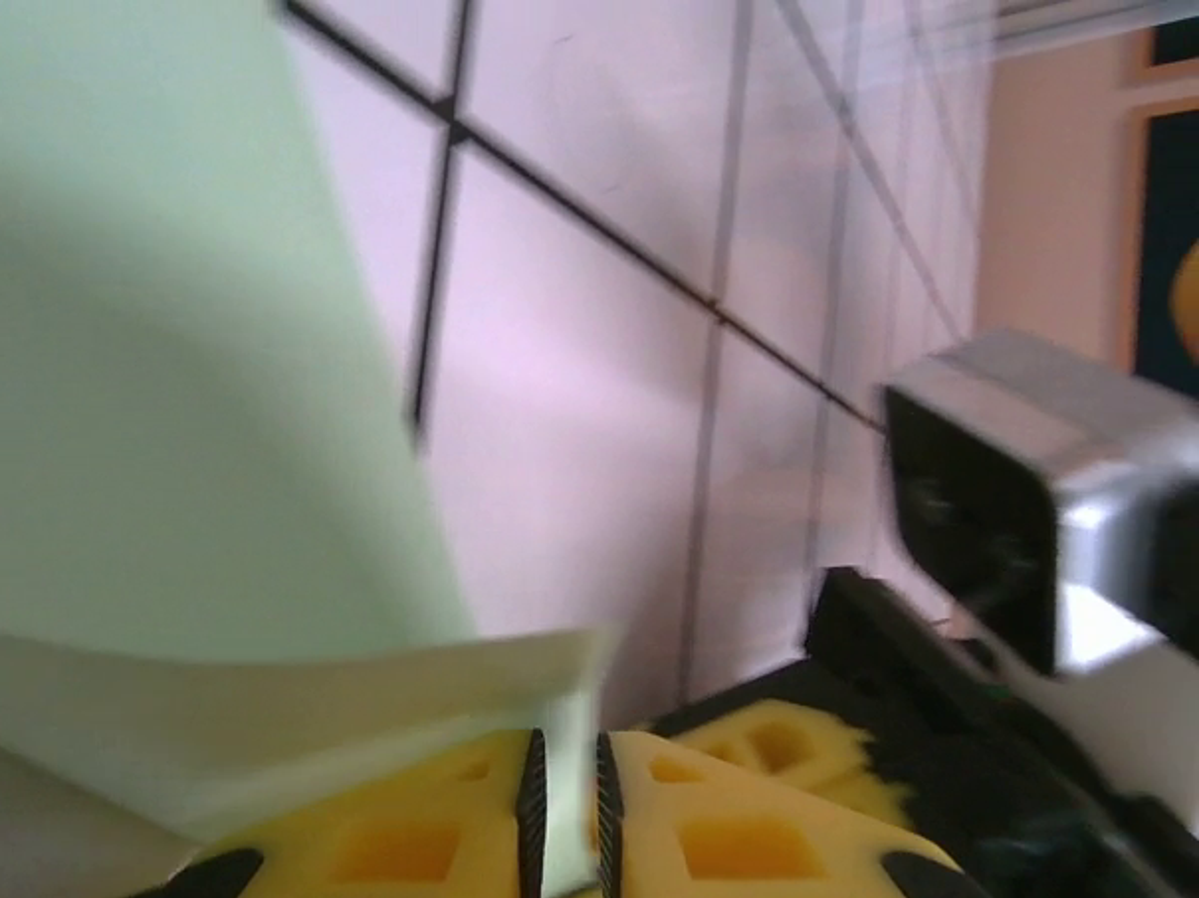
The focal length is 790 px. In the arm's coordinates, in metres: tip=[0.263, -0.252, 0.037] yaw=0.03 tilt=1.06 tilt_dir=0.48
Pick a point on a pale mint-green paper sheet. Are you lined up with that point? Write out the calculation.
Pale mint-green paper sheet: at (183, 514)
Where the gripper would land if it went straight down: (432, 727)
Gap right in the picture: about -0.030 m
Gap up in the picture: about 0.032 m
Picture right, in the arm's axes = (cos(yaw), sin(yaw)) = (cos(0.03), sin(0.03)) = (1.000, 0.030)
Picture up, in the arm's axes = (-sin(yaw), cos(yaw)) = (-0.030, 1.000)
Move = gap right * picture right + gap up * picture up = -0.030 * (1.000, 0.030) + 0.032 * (-0.030, 1.000) = (-0.031, 0.031) m
Target = tip + move = (0.263, -0.252) + (-0.031, 0.031) = (0.232, -0.221) m
Distance to move = sqrt((-0.031)^2 + 0.031^2) = 0.044 m
Lined up (within 0.02 m)? 0.044 >= 0.02, so no
